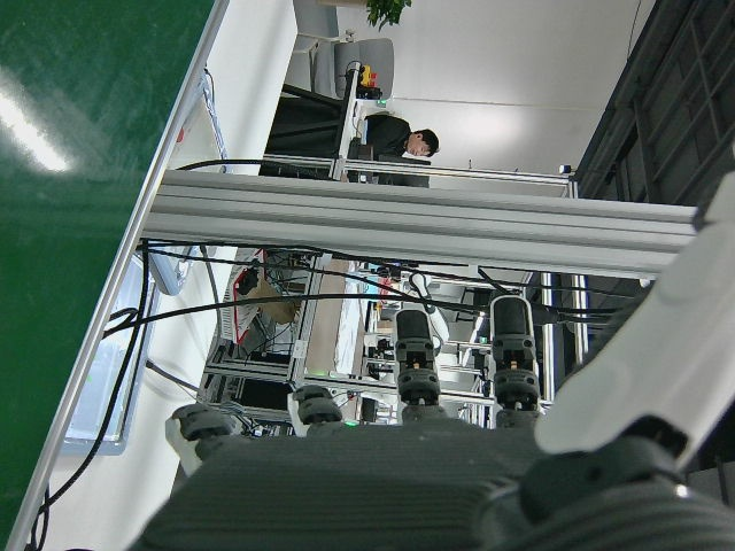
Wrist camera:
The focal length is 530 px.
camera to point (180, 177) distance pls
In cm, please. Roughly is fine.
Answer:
About 49 centimeters
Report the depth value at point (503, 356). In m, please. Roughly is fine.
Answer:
About 0.23 meters
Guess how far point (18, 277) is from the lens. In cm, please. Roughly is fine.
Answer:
About 22 centimeters
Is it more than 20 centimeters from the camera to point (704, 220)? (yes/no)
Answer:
No
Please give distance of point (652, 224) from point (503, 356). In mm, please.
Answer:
About 296 millimeters
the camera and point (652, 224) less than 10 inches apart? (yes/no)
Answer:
No
